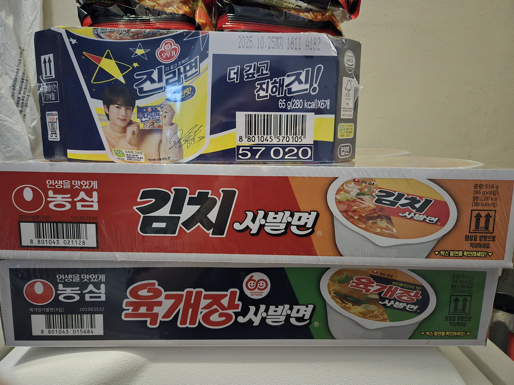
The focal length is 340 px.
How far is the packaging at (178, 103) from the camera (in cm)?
39.2
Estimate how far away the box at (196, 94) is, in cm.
39.2
